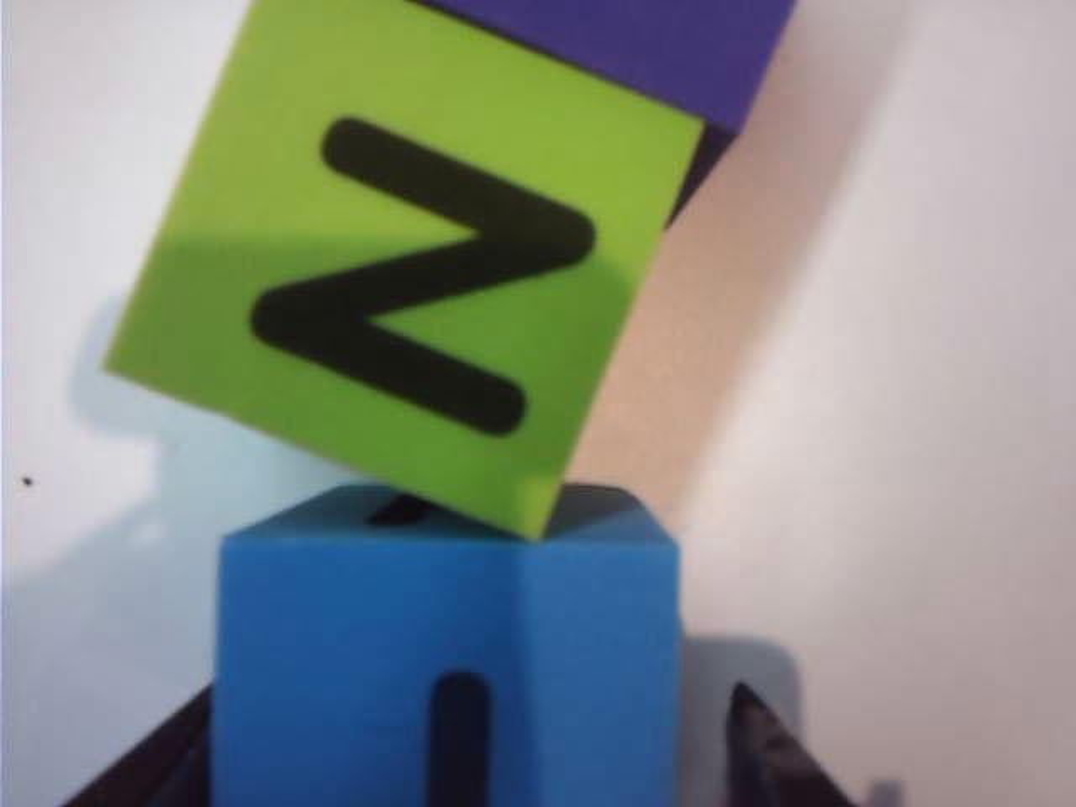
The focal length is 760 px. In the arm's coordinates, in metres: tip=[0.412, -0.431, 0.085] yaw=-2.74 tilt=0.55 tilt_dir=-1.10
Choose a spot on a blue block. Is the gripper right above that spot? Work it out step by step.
Blue block: pixel (434, 659)
Going straight down, the gripper lands at: (477, 711)
Offset right in the picture ≈ -0.002 m
Offset up in the picture ≈ 0.011 m
Picture right, in the arm's axes = (cos(yaw), sin(yaw)) = (cos(-2.74), sin(-2.74)) = (-0.920, -0.391)
Picture up, in the arm's axes = (-sin(yaw), cos(yaw)) = (0.391, -0.920)
Move = offset right × picture right + offset up × picture up = -0.002 × (-0.920, -0.391) + 0.011 × (0.391, -0.920) = (0.006, -0.009) m
New position = tip + move = (0.412, -0.431) + (0.006, -0.009) = (0.418, -0.440) m
Distance to move = √(0.006² + (-0.009)²) = 0.011 m
Lined up (within 0.02 m)? 0.011 < 0.02, so yes
